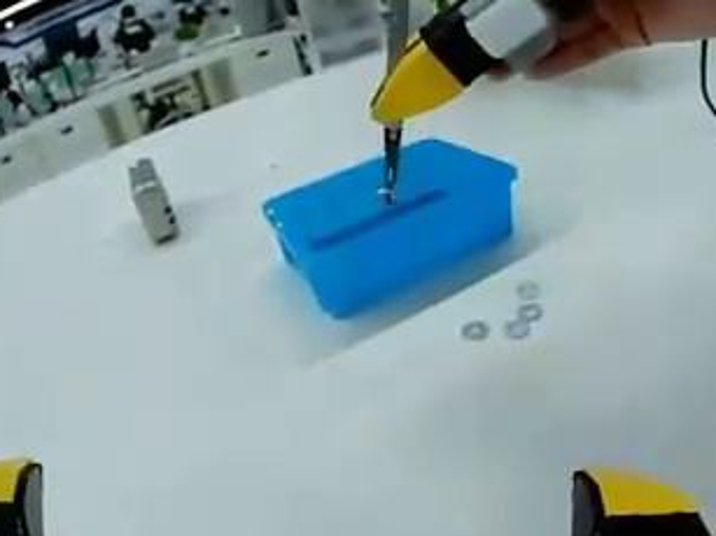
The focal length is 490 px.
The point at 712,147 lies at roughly 41 centimeters from the camera.
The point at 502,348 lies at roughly 27 centimeters from the camera.
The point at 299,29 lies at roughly 289 centimeters from the camera.
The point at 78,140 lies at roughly 229 centimeters from the camera.
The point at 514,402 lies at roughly 24 centimeters from the camera.
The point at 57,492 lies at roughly 23 centimeters from the camera.
